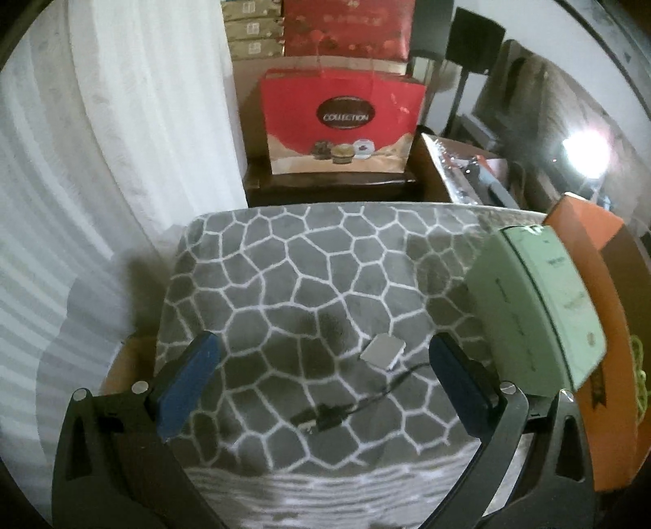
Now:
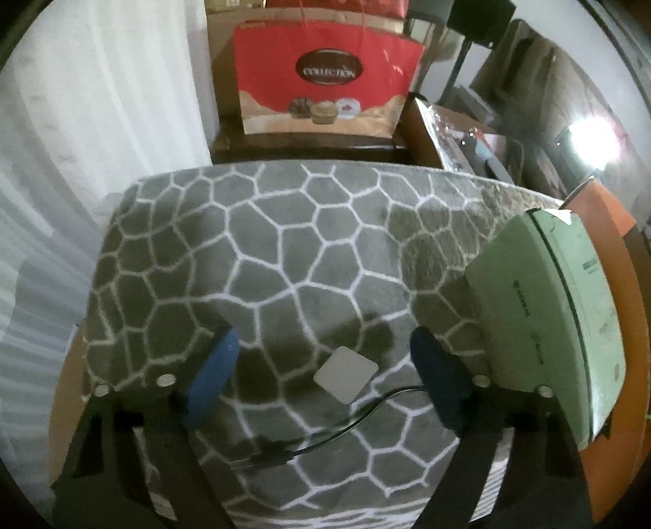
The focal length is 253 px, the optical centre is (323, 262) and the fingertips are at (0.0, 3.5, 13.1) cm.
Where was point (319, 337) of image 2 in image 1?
[361, 328]
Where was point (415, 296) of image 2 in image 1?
[428, 299]
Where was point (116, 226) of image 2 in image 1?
[188, 253]
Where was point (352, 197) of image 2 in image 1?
[378, 230]
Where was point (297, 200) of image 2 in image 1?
[337, 233]
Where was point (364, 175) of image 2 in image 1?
[385, 213]
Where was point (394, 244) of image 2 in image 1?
[410, 263]
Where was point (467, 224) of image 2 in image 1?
[465, 244]
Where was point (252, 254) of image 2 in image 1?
[309, 274]
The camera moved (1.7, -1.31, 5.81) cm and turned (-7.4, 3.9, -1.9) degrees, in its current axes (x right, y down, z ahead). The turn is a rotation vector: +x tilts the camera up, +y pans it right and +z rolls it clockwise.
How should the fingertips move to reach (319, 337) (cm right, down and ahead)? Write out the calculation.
Same point in image 1: (361, 328)
Lens distortion: small
With the camera's turn undone = (361, 328) rotated by (7.4, -3.9, 1.9) degrees = (341, 295)
Disparity in y = 295 − 337 = -42 px
Pixels from centre = 295 − 262 = 33 px
Depth = (focal length × move down − pixels from centre × move ahead) ÷ disparity = (253 × (-1.31) − 33 × 5.81) ÷ (-42) = (-331.43 − 191.73) ÷ (-42) = -523.16 ÷ (-42) = 12.5 cm
Right of the camera = (x − centre x) × depth ÷ focal length = (319 − 323) × 12.5 ÷ 253 = -0.2 cm
Down from the camera = (y − centre y) × depth ÷ focal length = (337 − 262) × 12.5 ÷ 253 = 3.7 cm
From the fingertips = (right, down, depth) − fingertips = (-0.2, 3.7, 12.5) − (0.0, 3.5, 13.1) = (-0.2, 0.2, -0.6) cm
Between the fingers? yes
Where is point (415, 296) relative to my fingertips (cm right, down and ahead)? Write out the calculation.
Same point in image 1: (428, 299)
Lens distortion: small
With the camera's turn undone = (428, 299) rotated by (7.4, -3.9, 1.9) degrees = (407, 269)
Disparity in y = 269 − 296 = -27 px
Pixels from centre = 269 − 262 = 7 px
Depth = (focal length × move down − pixels from centre × move ahead) ÷ disparity = (253 × (-1.31) − 7 × 5.81) ÷ (-27) = (-331.43 − 40.67) ÷ (-27) = -372.1 ÷ (-27) = 13.8 cm
Right of the camera ≈ 5.3 cm
Down from the camera ≈ 1.9 cm
From the fingertips = (right, down, depth) − fingertips = (5.3, 1.9, 13.8) − (0.0, 3.5, 13.1) = (5.3, -1.6, 0.7) cm
Between the fingers? no
